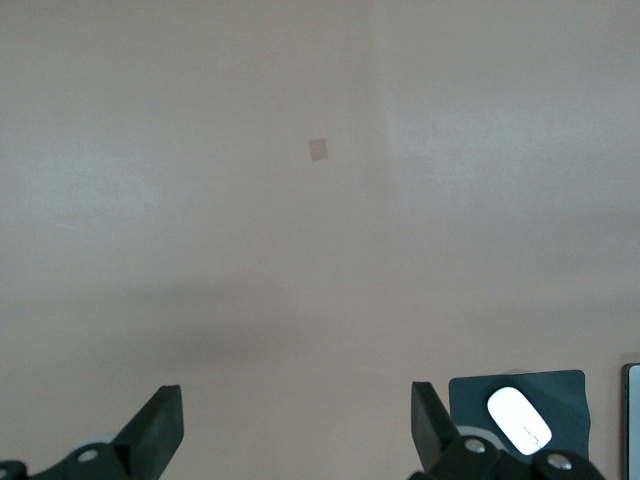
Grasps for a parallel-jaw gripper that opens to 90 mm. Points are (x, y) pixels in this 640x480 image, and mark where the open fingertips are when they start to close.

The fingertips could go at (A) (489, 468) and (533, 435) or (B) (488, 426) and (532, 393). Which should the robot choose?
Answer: B

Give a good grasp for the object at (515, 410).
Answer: [[493, 429], [534, 399]]

